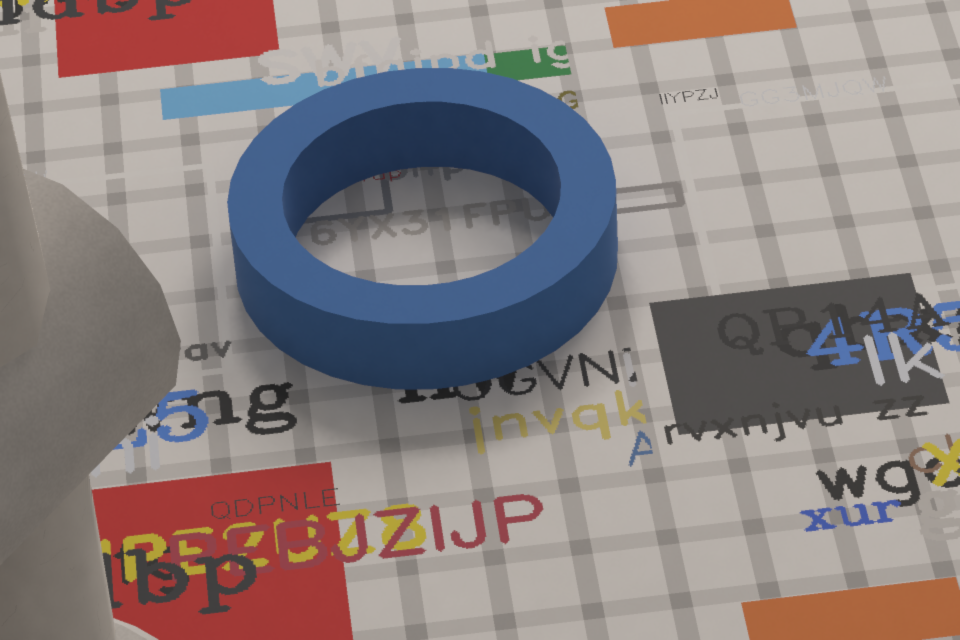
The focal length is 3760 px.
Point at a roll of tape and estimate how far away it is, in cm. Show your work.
Pixel: (430, 317)
Edge pixels: (233, 250), (616, 207)
Span in pixels = √((616 - 233)² + (250 - 207)²) = 385 px
Physical span ≈ 10.4 cm
Depth = focal length × physical span / span in pixels = 3760 × 10.4 / 385 = 101.6 cm
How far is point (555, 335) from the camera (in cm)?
100.5
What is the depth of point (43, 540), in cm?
80.0
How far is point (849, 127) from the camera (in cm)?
107.0
